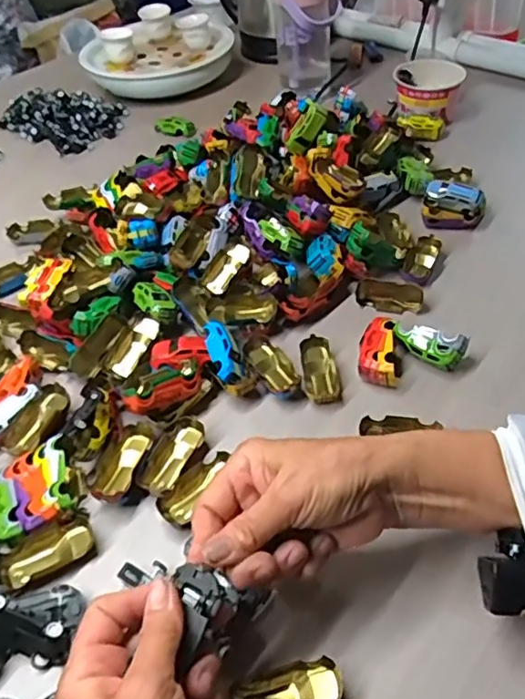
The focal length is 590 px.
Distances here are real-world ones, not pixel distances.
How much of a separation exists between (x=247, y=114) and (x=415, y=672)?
2.215ft

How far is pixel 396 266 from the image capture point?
1.927 feet

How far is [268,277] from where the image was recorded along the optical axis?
611 mm

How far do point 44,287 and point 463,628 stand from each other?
1.587 feet

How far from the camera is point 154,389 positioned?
1.571 ft

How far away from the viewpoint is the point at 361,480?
33.7 centimetres

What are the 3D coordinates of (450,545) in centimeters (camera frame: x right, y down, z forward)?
(13.0, 13.4, 40.7)

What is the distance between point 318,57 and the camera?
0.887m

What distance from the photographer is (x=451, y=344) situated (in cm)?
49.2

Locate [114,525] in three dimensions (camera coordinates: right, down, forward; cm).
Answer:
(-10.8, 12.8, 45.5)

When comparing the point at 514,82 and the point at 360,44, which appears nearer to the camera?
the point at 514,82

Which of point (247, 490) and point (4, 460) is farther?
point (4, 460)

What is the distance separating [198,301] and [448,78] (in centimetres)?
50.3

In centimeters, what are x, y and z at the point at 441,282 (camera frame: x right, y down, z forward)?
(18.3, -6.9, 58.5)

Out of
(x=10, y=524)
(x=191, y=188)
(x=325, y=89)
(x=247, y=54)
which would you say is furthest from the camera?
(x=247, y=54)

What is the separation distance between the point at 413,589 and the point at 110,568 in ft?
0.676

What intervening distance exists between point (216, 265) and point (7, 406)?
229 mm

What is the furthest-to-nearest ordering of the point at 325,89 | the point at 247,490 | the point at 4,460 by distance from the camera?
the point at 325,89 → the point at 4,460 → the point at 247,490

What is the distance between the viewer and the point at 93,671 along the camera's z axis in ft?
1.011

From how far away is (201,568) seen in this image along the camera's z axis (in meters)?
0.336

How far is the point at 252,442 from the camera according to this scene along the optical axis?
37.2 cm

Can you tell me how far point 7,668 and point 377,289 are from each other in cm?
41.4

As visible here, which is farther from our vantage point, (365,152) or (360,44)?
(360,44)
